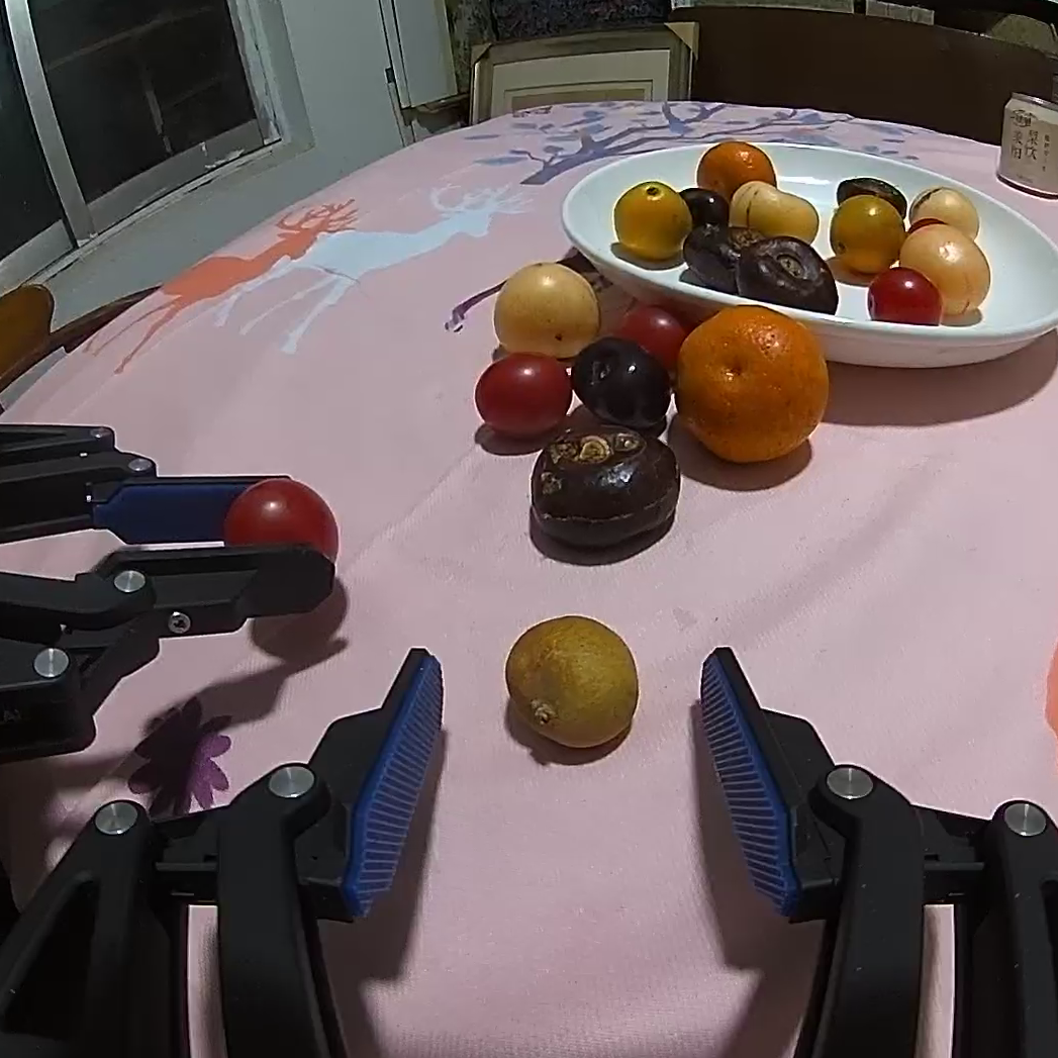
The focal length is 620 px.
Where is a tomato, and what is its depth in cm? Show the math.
Location: (521, 394)
Opposite edges: (475, 395), (571, 395)
Span in pixels = 571 − 475 = 96 px
Real span ≈ 3.1 cm
Distance from the camera = focal length × real span / span in pixels = 620 × 3.1 / 96 = 20.0 cm
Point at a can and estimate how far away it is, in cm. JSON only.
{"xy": [1033, 124], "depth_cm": 35.2}
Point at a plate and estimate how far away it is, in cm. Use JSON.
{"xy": [1033, 280], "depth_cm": 22.9}
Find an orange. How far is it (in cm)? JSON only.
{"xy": [752, 371], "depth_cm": 16.4}
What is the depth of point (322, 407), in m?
0.240
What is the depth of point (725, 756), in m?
0.100
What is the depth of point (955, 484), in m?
0.170
